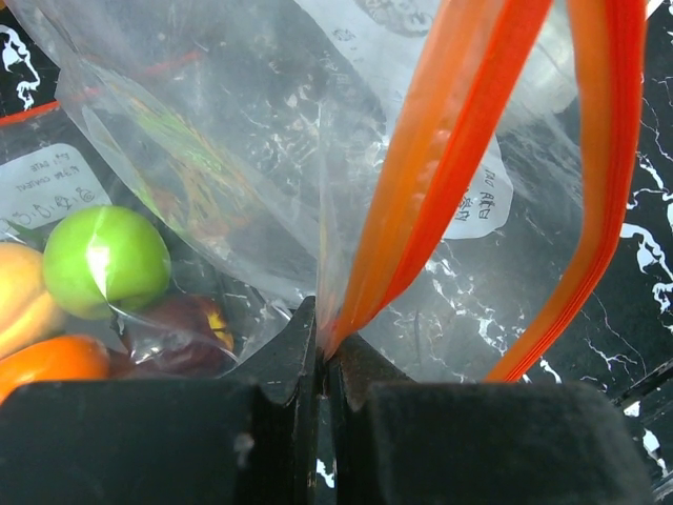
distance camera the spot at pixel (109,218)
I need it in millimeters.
Maybe 269 millimeters.

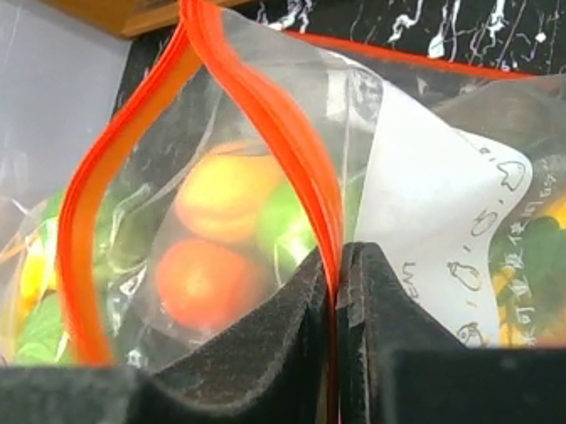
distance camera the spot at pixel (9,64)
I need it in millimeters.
Maybe 708 millimeters.

